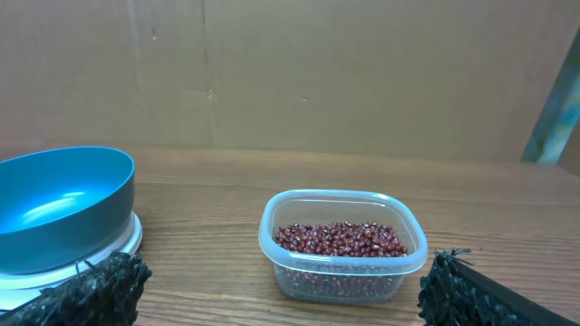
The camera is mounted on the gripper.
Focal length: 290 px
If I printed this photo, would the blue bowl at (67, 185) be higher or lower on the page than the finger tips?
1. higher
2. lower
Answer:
1
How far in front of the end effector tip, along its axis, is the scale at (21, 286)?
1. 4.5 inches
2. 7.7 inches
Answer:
1
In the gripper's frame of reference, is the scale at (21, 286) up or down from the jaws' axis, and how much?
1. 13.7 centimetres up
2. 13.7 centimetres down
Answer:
2
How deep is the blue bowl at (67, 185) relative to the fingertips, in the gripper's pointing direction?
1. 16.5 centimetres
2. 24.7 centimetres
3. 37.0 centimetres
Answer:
2
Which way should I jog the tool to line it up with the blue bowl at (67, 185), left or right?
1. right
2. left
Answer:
2
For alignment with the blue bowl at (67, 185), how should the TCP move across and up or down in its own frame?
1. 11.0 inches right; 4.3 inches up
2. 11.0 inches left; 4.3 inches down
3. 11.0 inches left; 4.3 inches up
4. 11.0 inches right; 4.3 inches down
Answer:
2
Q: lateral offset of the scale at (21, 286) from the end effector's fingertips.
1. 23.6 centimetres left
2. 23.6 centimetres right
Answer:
1
